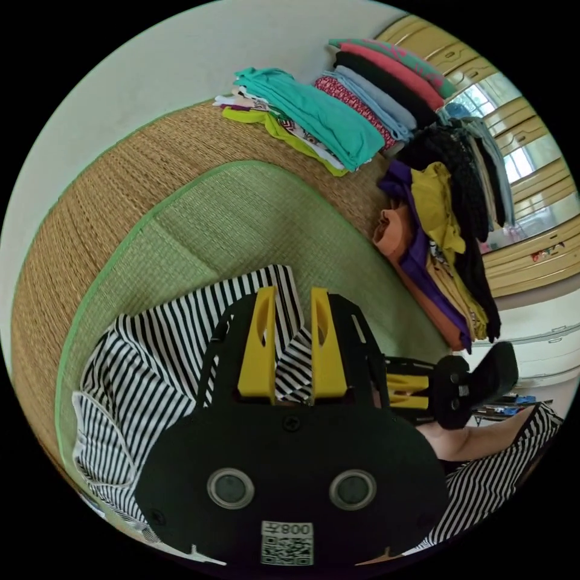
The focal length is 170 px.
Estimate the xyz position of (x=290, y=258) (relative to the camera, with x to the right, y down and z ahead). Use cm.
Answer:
(-0.4, -4.7, 21.5)

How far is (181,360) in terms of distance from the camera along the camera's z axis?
146 mm

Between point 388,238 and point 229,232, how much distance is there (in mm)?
234

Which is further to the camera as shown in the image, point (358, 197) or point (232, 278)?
point (358, 197)

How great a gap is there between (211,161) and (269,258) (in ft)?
0.64

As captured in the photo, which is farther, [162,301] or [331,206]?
[331,206]

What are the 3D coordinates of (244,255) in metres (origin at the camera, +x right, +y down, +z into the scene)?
(-0.058, -0.048, 0.194)

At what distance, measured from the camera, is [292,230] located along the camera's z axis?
22.3cm

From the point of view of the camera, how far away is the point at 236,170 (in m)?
0.21

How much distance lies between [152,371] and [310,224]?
10.80 inches

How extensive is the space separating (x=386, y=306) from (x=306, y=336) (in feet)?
0.51

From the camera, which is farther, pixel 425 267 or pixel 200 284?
pixel 425 267

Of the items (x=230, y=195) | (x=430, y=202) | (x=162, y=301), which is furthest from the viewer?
(x=430, y=202)

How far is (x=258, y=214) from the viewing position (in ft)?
0.69

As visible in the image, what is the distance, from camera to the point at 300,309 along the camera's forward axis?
206 millimetres

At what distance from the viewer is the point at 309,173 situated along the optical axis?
0.858 ft

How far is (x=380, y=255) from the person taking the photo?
0.915 feet

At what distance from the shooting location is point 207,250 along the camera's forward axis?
179 mm

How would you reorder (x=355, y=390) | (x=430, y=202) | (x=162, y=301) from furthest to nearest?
(x=430, y=202) > (x=162, y=301) > (x=355, y=390)

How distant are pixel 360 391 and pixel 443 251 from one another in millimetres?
289

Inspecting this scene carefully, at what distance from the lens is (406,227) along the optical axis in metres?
0.23

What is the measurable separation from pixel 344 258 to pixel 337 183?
0.16 metres

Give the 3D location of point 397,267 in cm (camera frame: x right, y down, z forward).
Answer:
(17.9, -4.8, 25.5)
